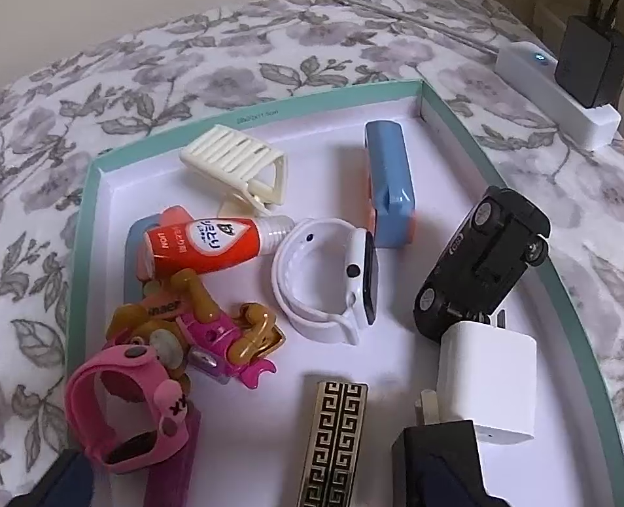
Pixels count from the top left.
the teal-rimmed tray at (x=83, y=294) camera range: 18 centimeters
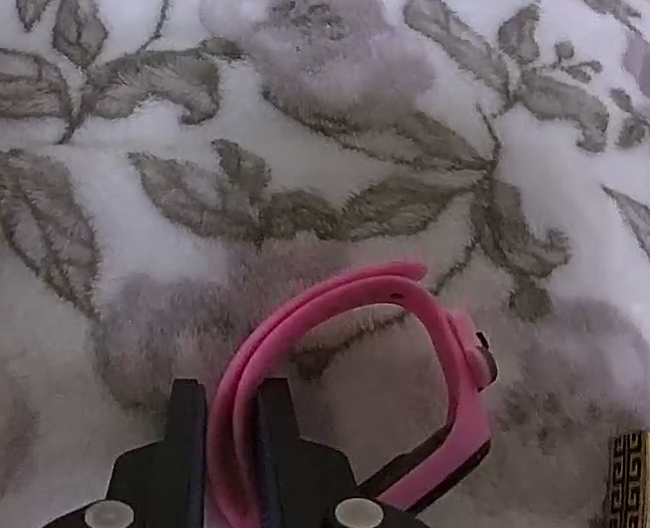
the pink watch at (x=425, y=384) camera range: 14 centimeters
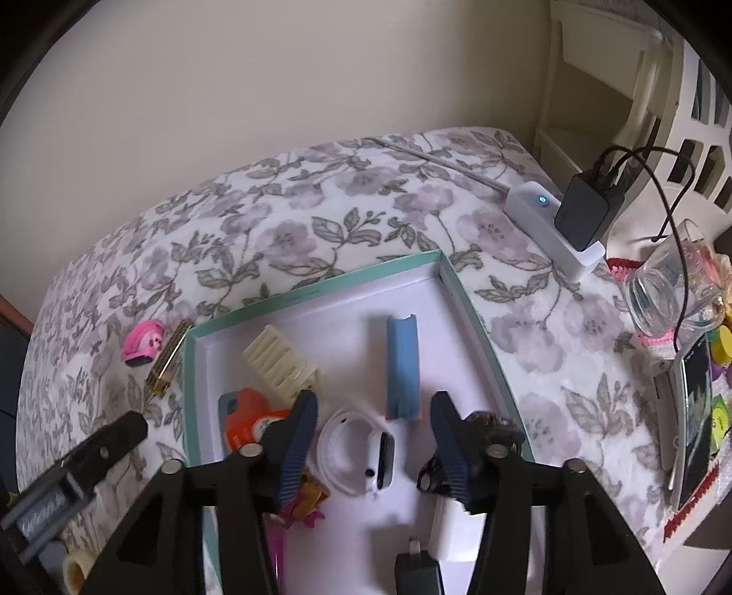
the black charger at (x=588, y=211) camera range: 16 centimeters
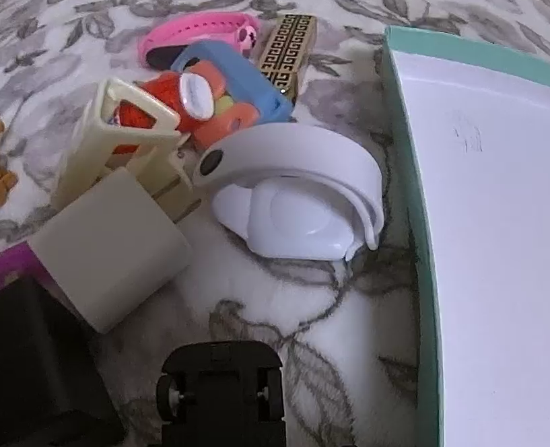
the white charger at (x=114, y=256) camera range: 12 centimeters
